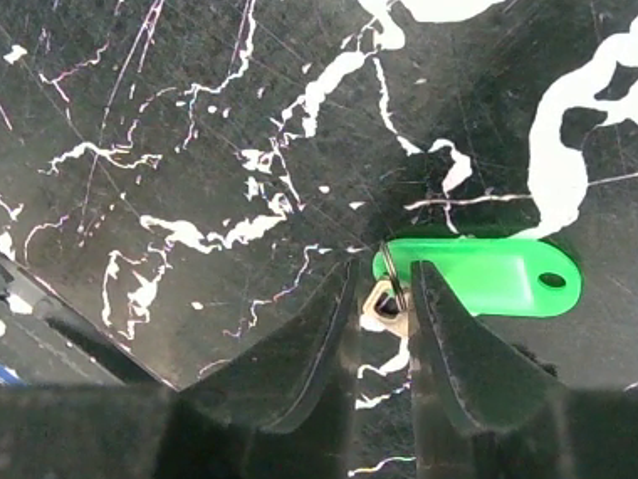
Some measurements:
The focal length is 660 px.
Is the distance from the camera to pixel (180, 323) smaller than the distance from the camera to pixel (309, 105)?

No.

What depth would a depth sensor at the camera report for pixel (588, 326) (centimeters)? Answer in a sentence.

Seen from the camera, pixel (588, 326) lies at a depth of 15 centimeters.

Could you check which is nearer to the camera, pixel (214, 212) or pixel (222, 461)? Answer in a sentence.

Of pixel (222, 461) and pixel (214, 212), the one nearer the lens is pixel (222, 461).

